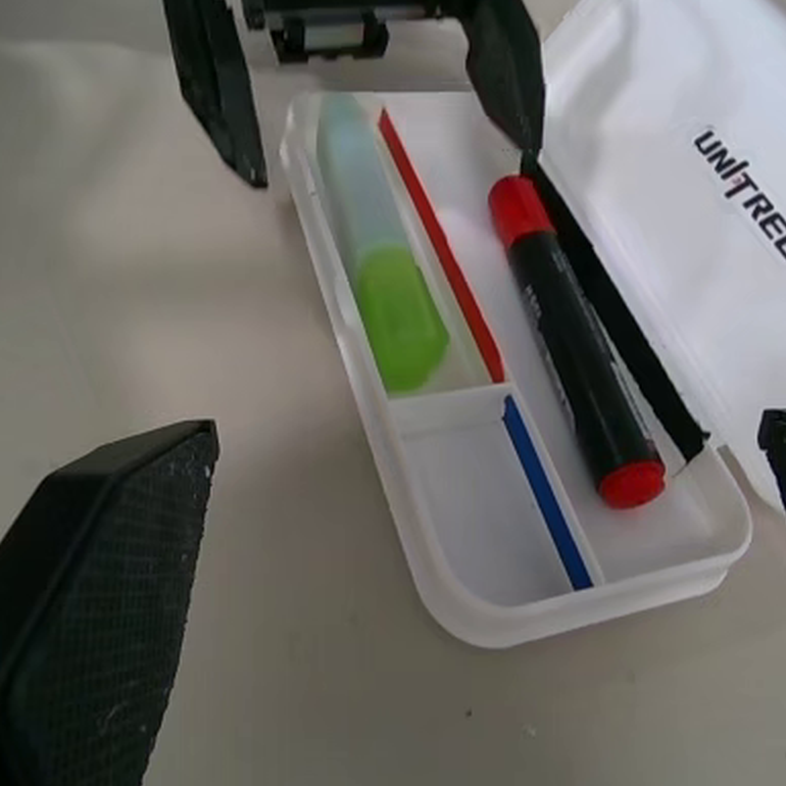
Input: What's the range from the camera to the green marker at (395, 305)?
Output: approx. 0.22 meters
